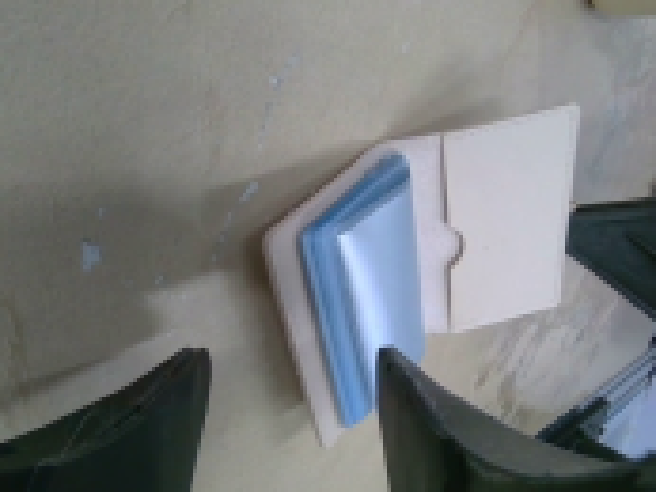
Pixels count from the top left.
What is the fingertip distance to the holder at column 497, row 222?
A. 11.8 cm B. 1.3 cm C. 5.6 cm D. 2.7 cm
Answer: A
